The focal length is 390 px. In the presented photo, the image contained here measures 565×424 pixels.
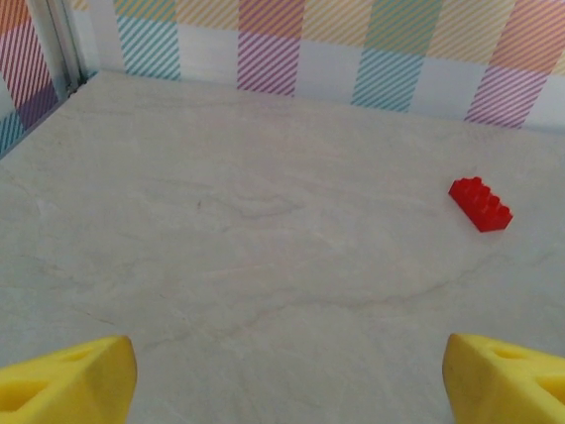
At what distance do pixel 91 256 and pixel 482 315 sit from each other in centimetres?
33.4

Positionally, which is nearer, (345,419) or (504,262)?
(345,419)

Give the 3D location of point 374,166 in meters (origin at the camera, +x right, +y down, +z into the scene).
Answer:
(0.110, -0.054, 0.464)

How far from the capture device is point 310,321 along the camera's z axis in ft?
1.002

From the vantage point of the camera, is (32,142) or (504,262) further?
(32,142)

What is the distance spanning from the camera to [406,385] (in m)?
0.274

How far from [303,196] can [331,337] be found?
0.532 feet

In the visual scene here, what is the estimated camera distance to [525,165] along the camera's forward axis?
495 millimetres

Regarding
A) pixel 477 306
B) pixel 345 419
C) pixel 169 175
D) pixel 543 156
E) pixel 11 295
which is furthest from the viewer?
pixel 543 156

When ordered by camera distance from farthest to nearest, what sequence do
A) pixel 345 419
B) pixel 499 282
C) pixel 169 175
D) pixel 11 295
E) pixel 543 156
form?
1. pixel 543 156
2. pixel 169 175
3. pixel 499 282
4. pixel 11 295
5. pixel 345 419

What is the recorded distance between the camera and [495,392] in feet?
0.239

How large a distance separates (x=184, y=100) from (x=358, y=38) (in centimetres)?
25.3

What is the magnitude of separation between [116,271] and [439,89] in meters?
0.493

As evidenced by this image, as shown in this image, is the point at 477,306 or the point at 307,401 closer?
the point at 307,401

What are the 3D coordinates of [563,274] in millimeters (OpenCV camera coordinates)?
(267, 60, 365)

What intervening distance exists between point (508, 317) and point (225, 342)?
0.236 m

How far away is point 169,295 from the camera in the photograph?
0.311 meters

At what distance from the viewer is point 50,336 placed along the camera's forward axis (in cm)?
27.8

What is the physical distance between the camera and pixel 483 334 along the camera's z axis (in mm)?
310

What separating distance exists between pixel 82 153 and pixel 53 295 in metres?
0.192

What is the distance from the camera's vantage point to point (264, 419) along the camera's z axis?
251 millimetres

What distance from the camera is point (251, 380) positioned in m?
0.268

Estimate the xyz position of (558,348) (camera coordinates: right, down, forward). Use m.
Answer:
(0.220, 0.109, 0.306)
